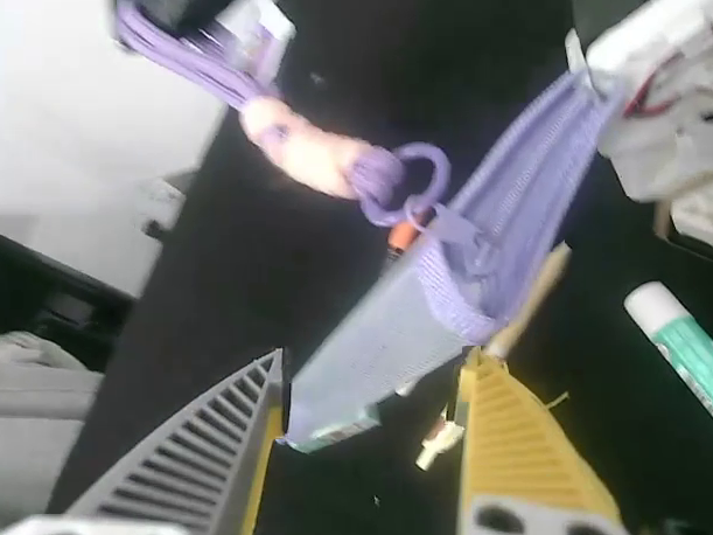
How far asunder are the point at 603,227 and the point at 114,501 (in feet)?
0.99

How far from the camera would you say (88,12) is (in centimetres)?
106.1

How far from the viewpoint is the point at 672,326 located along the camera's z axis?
0.24 metres

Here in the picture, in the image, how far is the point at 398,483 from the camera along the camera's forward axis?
1.065ft

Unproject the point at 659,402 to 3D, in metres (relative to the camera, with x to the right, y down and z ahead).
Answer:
(0.144, 0.064, 0.256)

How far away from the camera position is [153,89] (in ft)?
3.98

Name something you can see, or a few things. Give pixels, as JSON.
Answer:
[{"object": "ring", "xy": [403, 185]}]

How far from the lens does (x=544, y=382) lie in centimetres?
29.4

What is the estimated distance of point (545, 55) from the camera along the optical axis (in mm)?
410

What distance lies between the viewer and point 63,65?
1.15m

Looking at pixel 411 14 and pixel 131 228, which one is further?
pixel 131 228

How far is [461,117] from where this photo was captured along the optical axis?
43.8 cm

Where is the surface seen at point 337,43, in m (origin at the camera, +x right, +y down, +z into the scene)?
(-0.021, -0.253, 0.599)

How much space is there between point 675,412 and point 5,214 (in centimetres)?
165.7

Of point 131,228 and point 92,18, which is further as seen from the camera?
point 131,228

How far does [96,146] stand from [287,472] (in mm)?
1210

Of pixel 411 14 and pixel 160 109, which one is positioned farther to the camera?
pixel 160 109

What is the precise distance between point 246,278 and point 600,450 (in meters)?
0.32
